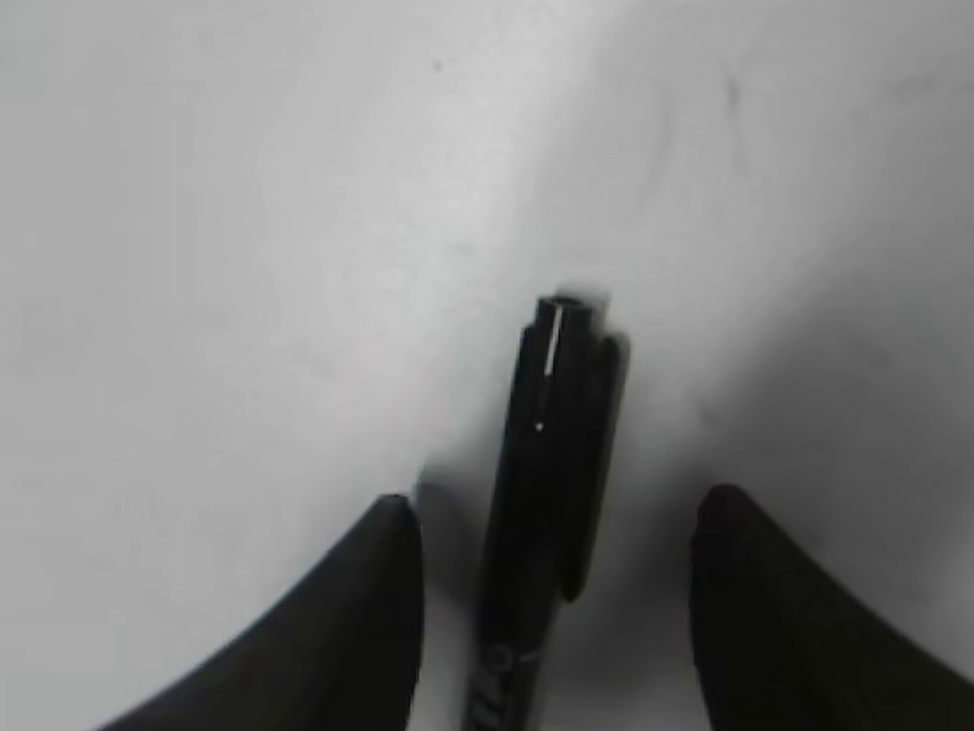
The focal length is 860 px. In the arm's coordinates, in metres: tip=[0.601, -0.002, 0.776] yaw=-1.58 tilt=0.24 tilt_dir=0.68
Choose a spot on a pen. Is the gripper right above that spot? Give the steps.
Pen: pixel (560, 432)
Going straight down, the gripper lands at: (558, 562)
Offset right in the image ~ 0.002 m
Offset up in the image ~ 0.023 m
Image right, in the arm's axes = (cos(yaw), sin(yaw)) = (cos(-1.58), sin(-1.58)) = (-0.009, -1.000)
Image up, in the arm's axes = (-sin(yaw), cos(yaw)) = (1.000, -0.009)
Move = offset right * image right + offset up * image up = 0.002 * (-0.009, -1.000) + 0.023 * (1.000, -0.009) = (0.023, -0.002) m
New position = tip + move = (0.601, -0.002) + (0.023, -0.002) = (0.624, -0.004) m
Length of the move = sqrt(0.023**2 + (-0.002)**2) = 0.023 m
Lined up (within 0.02 m)? 0.023 >= 0.02, so no
